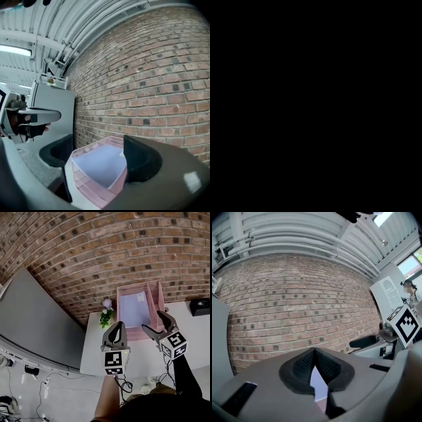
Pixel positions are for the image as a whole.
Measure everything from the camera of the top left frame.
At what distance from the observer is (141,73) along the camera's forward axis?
15.04 inches

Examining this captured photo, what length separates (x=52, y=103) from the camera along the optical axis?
0.554m

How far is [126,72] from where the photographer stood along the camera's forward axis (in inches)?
17.82

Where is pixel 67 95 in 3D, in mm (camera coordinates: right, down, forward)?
(-491, -127, 715)

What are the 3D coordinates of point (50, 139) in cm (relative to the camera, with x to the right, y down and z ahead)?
(-60.0, 39.9, 49.1)

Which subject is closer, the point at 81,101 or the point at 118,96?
the point at 118,96

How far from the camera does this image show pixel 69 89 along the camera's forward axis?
3.873 feet

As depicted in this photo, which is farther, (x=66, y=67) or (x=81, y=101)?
(x=66, y=67)

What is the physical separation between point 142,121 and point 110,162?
0.939ft

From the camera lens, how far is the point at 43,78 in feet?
2.699

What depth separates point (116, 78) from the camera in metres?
0.504

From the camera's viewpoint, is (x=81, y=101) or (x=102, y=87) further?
(x=81, y=101)

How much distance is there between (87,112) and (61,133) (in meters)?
0.429

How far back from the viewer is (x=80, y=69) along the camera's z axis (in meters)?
0.974

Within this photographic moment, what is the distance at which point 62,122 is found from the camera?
25.02 inches

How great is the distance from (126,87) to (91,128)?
0.516 metres

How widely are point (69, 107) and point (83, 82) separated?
0.410 metres

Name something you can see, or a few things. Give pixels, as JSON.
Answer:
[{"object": "notebook", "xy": [102, 166]}]
